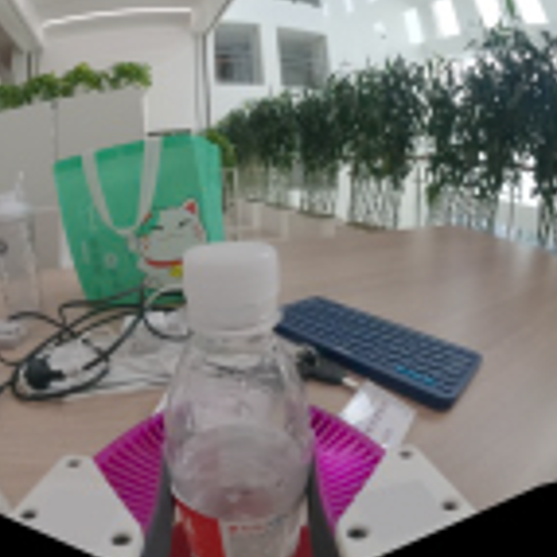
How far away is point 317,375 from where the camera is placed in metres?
0.329

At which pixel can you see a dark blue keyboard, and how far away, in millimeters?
(375, 348), 360 millimeters

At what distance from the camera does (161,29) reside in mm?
5501

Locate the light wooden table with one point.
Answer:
(523,348)

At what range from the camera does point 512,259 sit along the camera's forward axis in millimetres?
797

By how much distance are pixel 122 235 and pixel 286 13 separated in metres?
7.143

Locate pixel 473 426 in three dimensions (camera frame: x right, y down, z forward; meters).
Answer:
(0.177, 0.129, 0.242)

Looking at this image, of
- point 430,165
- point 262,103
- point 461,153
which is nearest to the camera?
point 461,153

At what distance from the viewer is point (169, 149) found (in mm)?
439

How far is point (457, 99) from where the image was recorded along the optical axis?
1.873 metres

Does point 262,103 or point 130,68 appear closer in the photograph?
point 130,68

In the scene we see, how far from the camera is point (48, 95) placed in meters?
1.996

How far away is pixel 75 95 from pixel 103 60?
4835 mm

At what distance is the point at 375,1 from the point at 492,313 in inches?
246.57

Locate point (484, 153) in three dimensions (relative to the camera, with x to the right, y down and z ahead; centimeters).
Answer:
(142.5, -82.1, 186.6)

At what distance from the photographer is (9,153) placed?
1919 mm

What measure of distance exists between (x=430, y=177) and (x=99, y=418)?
2.548 m

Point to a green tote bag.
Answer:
(134, 220)

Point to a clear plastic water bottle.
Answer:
(235,426)

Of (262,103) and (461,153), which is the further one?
(262,103)

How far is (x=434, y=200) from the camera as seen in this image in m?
2.341
